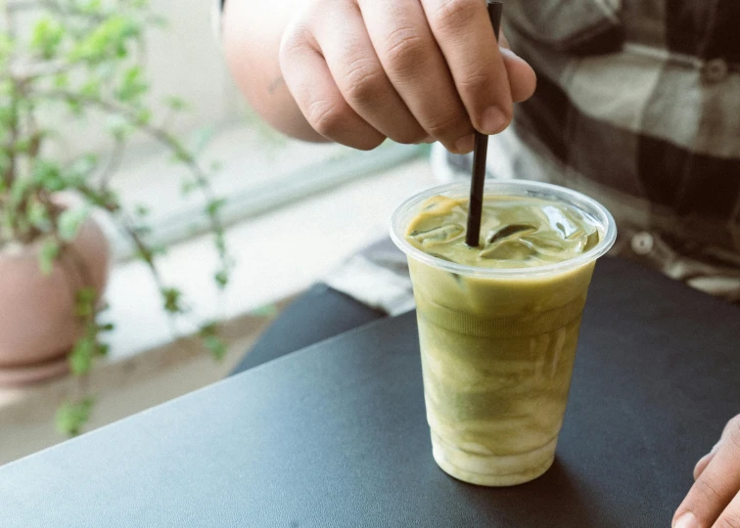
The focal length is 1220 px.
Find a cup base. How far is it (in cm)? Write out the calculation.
Position in the image: (492, 464)
Edges: (435, 461), (549, 466)
Span in pixels = sqrt((549 - 435)^2 + (466 - 461)^2) = 114 px
Actual span ≈ 4.9 cm
Distance from the camera = focal length * actual span / span in pixels = 1220 * 4.9 / 114 = 52.4 cm
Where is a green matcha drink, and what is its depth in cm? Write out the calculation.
Position in the image: (500, 319)
Edges: (488, 483), (509, 181)
Span in pixels = sqrt((509 - 488)^2 + (483 - 181)^2) = 303 px
Actual span ≈ 12.8 cm
Distance from the camera = focal length * actual span / span in pixels = 1220 * 12.8 / 303 = 51.5 cm
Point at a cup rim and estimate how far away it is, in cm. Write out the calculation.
Position in the image: (509, 191)
Edges: (390, 226), (615, 226)
Span in pixels = 615 - 390 = 225 px
Actual span ≈ 9.8 cm
Distance from the camera = focal length * actual span / span in pixels = 1220 * 9.8 / 225 = 53.1 cm
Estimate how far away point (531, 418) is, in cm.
51.7
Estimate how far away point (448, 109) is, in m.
0.51
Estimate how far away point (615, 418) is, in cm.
55.7
